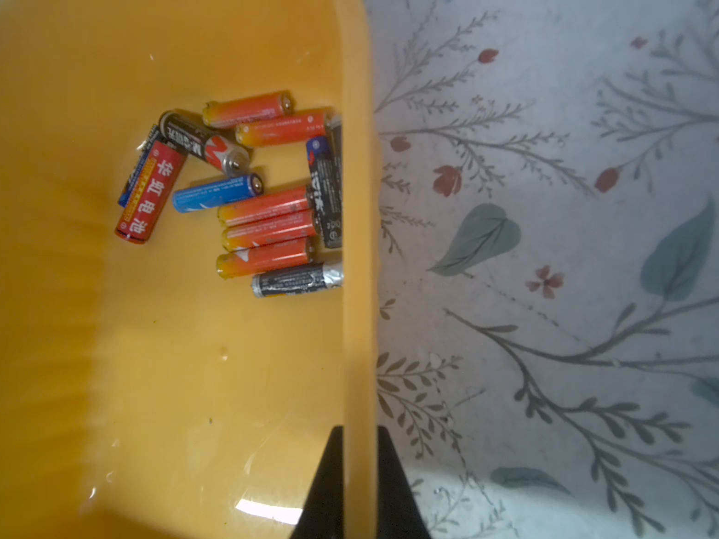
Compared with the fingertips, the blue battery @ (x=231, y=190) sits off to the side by 6 centimetres to the left.
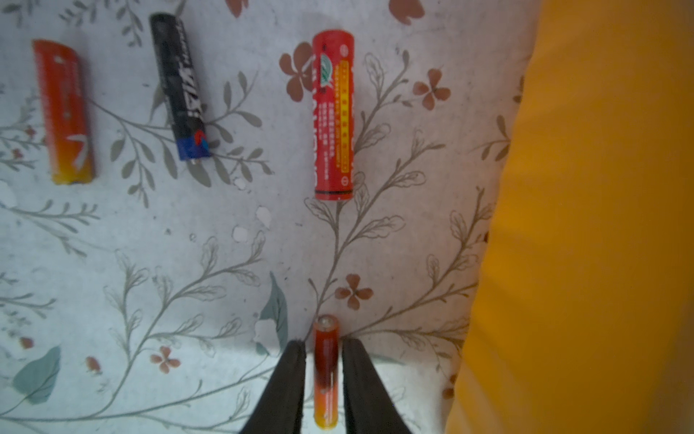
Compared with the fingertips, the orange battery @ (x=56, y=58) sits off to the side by 9 centimetres to the left.
